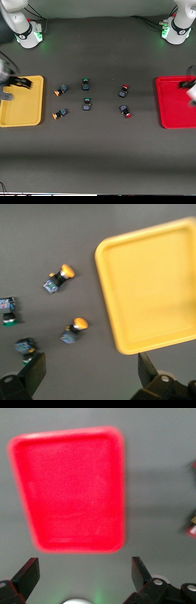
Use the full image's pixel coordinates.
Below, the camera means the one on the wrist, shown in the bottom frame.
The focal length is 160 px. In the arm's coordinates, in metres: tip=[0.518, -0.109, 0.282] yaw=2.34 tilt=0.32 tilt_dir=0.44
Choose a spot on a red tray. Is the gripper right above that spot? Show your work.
Red tray: at (70, 489)
Where the gripper would land: (102, 490)
Error right in the image ≈ -0.087 m
Error up in the image ≈ 0.004 m
Image right, in the arm's axes = (cos(yaw), sin(yaw)) = (cos(2.34), sin(2.34)) = (-0.696, 0.718)
Image up, in the arm's axes = (-sin(yaw), cos(yaw)) = (-0.718, -0.696)
Move = error right * image right + error up * image up = -0.087 * (-0.696, 0.718) + 0.004 * (-0.718, -0.696) = (0.058, -0.065) m
Target = tip + move = (0.518, -0.109) + (0.058, -0.065) = (0.576, -0.174) m
Length of the move = sqrt(0.058^2 + (-0.065)^2) = 0.087 m
Lined up (within 0.02 m)? 0.087 >= 0.02, so no
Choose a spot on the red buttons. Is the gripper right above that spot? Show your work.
Red buttons: at (195, 531)
Where the gripper would land: (102, 490)
Error right in the image ≈ 0.262 m
Error up in the image ≈ -0.117 m
Image right, in the arm's axes = (cos(yaw), sin(yaw)) = (cos(2.34), sin(2.34)) = (-0.696, 0.718)
Image up, in the arm's axes = (-sin(yaw), cos(yaw)) = (-0.718, -0.696)
Move = error right * image right + error up * image up = 0.262 * (-0.696, 0.718) + (-0.117) * (-0.718, -0.696) = (-0.098, 0.270) m
Target = tip + move = (0.518, -0.109) + (-0.098, 0.270) = (0.420, 0.161) m
Length of the move = sqrt((-0.098)^2 + 0.270^2) = 0.287 m
Lined up (within 0.02 m)? 0.287 >= 0.02, so no
